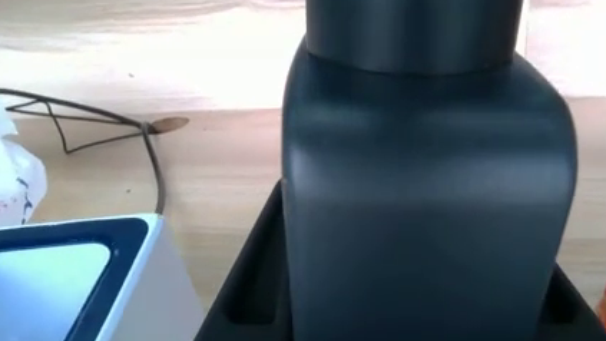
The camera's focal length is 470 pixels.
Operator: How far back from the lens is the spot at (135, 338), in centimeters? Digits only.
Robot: 15
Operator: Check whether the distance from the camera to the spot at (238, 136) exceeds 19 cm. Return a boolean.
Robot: True
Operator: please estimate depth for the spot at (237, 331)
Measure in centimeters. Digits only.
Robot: 8
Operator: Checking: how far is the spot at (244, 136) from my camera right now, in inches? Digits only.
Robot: 17
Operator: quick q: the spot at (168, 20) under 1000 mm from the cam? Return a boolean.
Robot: True
